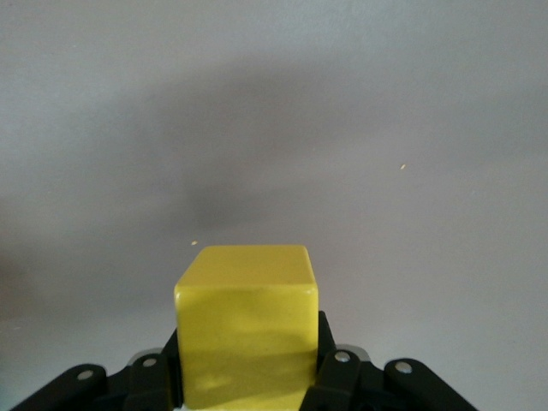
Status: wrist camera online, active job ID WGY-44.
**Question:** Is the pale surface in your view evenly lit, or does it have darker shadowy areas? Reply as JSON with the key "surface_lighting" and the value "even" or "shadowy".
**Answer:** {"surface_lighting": "shadowy"}

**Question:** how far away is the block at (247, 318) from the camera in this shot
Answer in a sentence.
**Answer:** Its depth is about 11.3 cm.

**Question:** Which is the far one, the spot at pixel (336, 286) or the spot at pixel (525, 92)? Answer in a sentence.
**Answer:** The farther one is the spot at pixel (336, 286).

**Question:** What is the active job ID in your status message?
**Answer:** The active job ID is WGY-44.

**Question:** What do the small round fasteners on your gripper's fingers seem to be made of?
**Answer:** Shiny metal

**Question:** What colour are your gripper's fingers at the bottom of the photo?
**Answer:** The gripper's fingers are black.

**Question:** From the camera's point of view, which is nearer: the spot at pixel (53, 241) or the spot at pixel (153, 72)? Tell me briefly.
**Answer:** Looks like the spot at pixel (153, 72).

